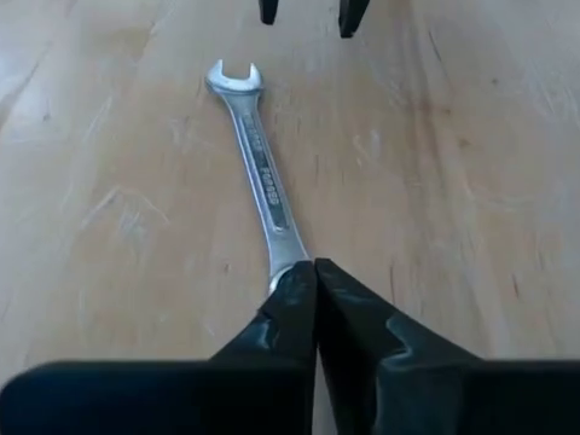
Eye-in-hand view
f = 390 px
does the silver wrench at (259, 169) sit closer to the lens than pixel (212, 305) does No
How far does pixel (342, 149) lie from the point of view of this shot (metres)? I'd estimate 0.146 metres.
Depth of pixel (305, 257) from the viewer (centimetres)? The depth is 12.0 centimetres.
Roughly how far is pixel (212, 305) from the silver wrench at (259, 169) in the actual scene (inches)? approx 1.9 inches
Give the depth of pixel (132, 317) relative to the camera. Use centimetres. It's 10.9 centimetres away.
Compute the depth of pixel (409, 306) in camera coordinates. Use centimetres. About 11.6 centimetres from the camera.
